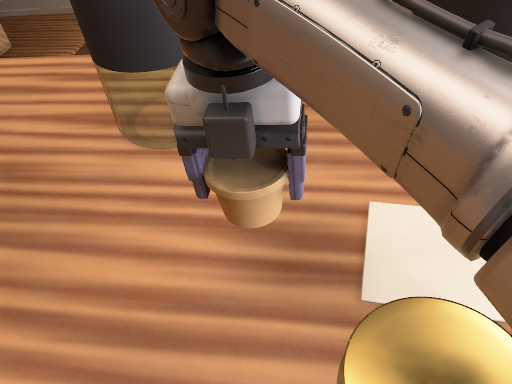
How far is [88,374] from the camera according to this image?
1.325 ft

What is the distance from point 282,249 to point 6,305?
306 millimetres

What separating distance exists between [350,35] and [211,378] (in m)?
0.321

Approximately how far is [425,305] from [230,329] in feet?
0.742

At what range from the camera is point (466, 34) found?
16.8cm

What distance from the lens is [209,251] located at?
1.630 ft

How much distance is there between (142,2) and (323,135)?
11.74 inches

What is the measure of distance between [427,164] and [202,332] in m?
0.317

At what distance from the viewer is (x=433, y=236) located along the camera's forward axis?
0.476 metres

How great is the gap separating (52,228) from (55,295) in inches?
4.29

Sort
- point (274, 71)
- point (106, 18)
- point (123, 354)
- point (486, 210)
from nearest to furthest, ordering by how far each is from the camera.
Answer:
point (486, 210) → point (274, 71) → point (123, 354) → point (106, 18)

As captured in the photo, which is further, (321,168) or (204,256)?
(321,168)

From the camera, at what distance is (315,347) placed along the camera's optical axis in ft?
1.314

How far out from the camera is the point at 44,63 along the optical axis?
917 mm

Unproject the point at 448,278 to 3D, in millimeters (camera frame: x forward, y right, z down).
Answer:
(436, 193, 87)

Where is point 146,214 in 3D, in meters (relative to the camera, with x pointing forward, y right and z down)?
(0.552, -0.139, 0.029)

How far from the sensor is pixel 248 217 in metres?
0.373

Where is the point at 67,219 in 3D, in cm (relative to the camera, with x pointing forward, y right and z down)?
(56.0, -24.3, 3.5)

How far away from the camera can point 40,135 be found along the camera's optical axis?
713 millimetres

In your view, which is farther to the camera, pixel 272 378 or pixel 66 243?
pixel 66 243

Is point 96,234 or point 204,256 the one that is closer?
point 204,256

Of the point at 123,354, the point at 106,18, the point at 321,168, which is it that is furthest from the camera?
the point at 321,168

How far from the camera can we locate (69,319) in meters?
0.450
